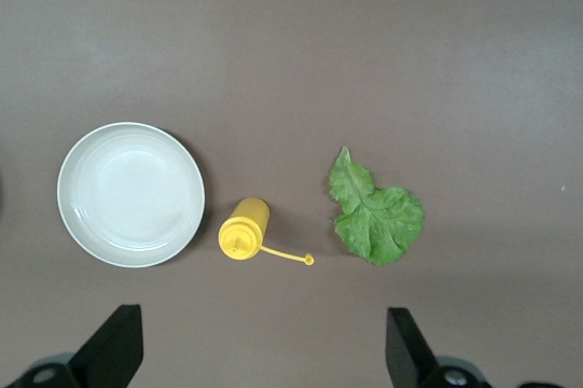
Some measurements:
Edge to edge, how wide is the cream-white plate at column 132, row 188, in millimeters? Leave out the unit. 197
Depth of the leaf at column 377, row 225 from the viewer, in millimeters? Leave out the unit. 568
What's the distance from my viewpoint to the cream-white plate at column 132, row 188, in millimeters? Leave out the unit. 578
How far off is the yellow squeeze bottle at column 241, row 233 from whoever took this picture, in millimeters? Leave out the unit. 431
